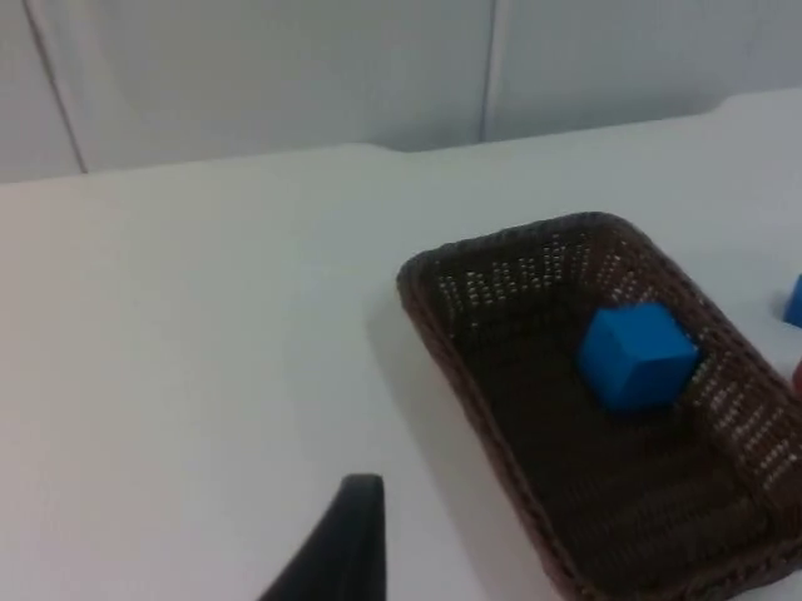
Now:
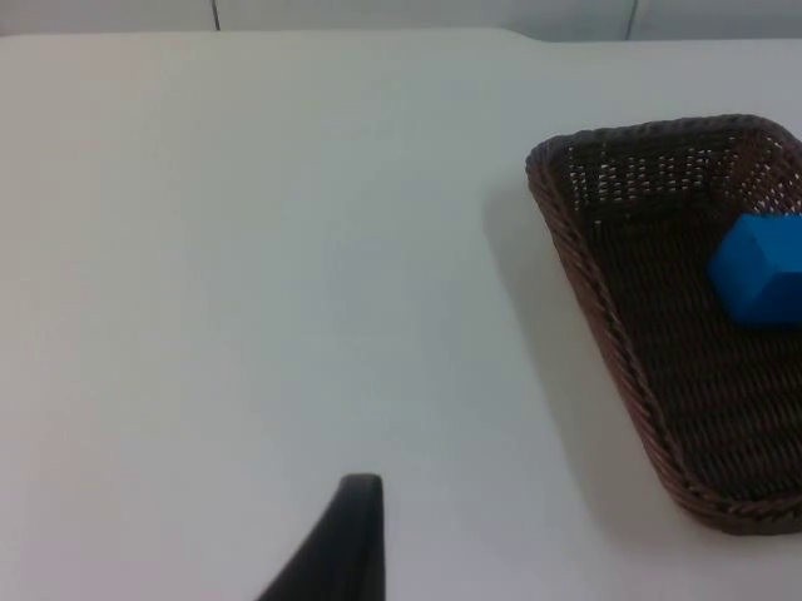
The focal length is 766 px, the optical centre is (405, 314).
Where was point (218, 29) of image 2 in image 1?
[85, 171]
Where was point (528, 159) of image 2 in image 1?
[398, 278]
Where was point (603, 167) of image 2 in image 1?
[470, 274]
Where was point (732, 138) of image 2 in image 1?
[582, 234]
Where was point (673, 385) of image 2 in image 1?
[560, 480]
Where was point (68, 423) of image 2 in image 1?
out of view
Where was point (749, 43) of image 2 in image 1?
[592, 134]
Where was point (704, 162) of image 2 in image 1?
[561, 258]
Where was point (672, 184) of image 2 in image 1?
[535, 281]
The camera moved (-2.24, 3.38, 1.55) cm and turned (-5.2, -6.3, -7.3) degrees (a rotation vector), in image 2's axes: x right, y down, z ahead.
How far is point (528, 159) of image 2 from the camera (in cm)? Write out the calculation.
In image 1: (398, 278)
Lens distortion: small
Corrected for the turn = (398, 278) rotated by (5.2, 6.3, 7.3) degrees = (492, 212)
Disparity in y = 212 - 159 = 53 px
Pixels from centre = 212 - 314 = -102 px
Depth = (focal length × move down - pixels from centre × move ahead) / disparity = (766 × 3.38 - (-102) × 1.55) / 53 = (2589.08 - (-158.1)) / 53 = 2747.18 / 53 = 51.8 cm
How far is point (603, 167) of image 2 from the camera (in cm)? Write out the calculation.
In image 1: (470, 274)
Lens distortion: small
Corrected for the turn = (470, 274) rotated by (5.2, 6.3, 7.3) degrees = (566, 217)
Disparity in y = 217 - 167 = 50 px
Pixels from centre = 217 - 314 = -97 px
Depth = (focal length × move down - pixels from centre × move ahead) / disparity = (766 × 3.38 - (-97) × 1.55) / 50 = (2589.08 - (-150.35)) / 50 = 2739.43 / 50 = 54.8 cm
